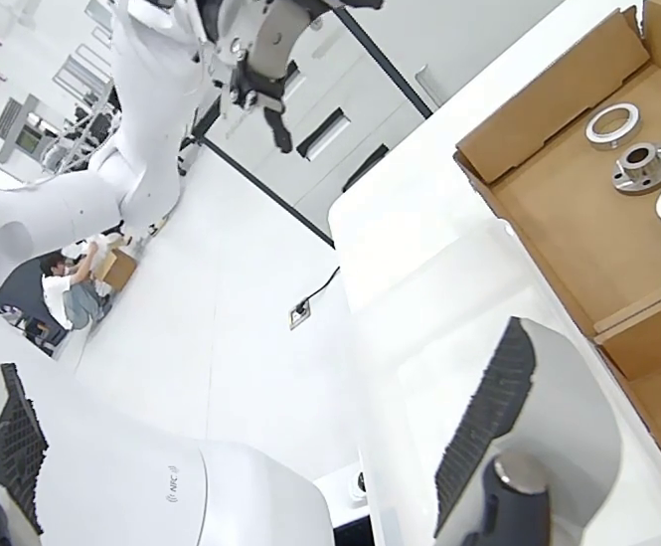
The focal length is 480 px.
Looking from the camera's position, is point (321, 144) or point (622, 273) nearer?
point (622, 273)

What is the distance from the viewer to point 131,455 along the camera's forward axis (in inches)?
16.54

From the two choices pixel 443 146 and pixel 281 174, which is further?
pixel 281 174

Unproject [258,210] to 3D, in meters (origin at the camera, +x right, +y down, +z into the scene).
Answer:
(-0.520, -0.406, 3.209)

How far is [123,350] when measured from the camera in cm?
358.0

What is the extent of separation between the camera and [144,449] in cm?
43.6

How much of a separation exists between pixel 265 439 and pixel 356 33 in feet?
4.92

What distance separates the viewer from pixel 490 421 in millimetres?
89

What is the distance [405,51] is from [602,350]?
30.85 inches

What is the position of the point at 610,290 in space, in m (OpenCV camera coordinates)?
(0.246, 0.017, 0.453)

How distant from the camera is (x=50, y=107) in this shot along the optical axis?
17.814 ft

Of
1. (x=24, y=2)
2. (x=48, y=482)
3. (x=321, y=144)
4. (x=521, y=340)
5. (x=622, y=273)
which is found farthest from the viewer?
(x=24, y=2)

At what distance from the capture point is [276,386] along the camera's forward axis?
202.5cm

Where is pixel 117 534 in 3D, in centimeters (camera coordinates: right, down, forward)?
(-18.8, 22.7, 37.0)

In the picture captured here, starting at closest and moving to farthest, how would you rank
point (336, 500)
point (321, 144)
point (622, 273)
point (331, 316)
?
point (622, 273), point (336, 500), point (321, 144), point (331, 316)

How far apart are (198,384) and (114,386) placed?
42.82 inches

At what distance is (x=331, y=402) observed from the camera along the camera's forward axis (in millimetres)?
1709

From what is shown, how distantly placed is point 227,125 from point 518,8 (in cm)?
59.9

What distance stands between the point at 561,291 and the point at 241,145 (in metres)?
0.78

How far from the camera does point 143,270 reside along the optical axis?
4.31m

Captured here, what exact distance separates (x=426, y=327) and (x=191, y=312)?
9.398ft

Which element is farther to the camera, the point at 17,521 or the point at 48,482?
the point at 48,482

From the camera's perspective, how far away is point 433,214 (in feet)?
2.29
